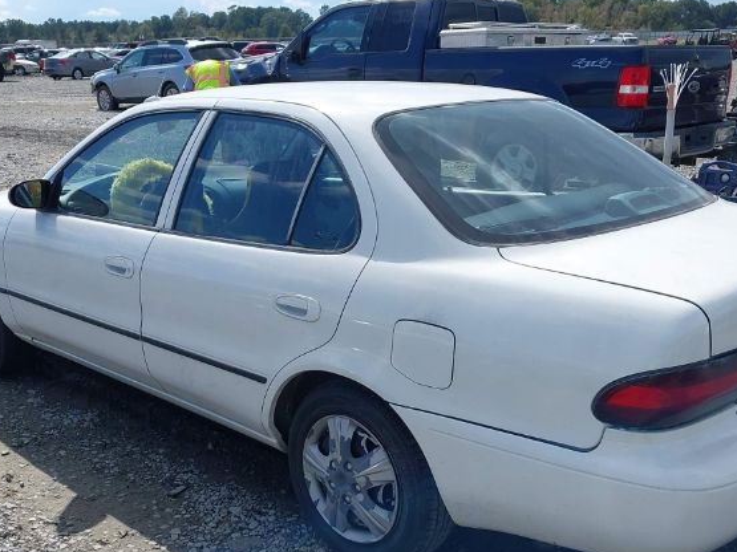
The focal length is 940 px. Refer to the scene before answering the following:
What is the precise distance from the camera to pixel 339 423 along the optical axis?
331 centimetres

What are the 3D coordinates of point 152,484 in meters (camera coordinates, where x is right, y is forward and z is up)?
(-0.95, 4.07, -0.92)

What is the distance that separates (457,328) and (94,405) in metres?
2.77

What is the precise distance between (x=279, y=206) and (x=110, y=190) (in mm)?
1150

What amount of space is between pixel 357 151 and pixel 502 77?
5780 millimetres

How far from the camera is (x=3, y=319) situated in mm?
4969

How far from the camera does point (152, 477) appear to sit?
13.6 feet

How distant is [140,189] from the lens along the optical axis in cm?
419

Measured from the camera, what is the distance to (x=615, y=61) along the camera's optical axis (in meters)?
7.99

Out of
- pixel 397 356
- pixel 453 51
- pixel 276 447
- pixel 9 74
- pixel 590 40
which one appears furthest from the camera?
pixel 9 74

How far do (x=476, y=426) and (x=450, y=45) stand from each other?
7.45 metres

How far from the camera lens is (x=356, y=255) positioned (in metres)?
3.20

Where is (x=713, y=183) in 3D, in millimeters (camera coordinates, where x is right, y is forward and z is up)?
(2315, 6413, 615)

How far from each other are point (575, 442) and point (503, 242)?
718 millimetres

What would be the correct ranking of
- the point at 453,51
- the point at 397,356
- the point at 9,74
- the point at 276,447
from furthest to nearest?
the point at 9,74
the point at 453,51
the point at 276,447
the point at 397,356

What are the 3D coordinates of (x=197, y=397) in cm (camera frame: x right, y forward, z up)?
(-71, 387, -50)

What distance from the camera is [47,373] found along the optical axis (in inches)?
212

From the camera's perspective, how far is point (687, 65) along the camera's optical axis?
321 inches

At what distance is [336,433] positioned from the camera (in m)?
3.33

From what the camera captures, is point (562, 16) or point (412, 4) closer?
point (412, 4)

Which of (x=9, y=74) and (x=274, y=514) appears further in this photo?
(x=9, y=74)

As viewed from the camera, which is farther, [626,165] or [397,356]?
[626,165]

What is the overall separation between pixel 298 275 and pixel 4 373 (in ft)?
8.69
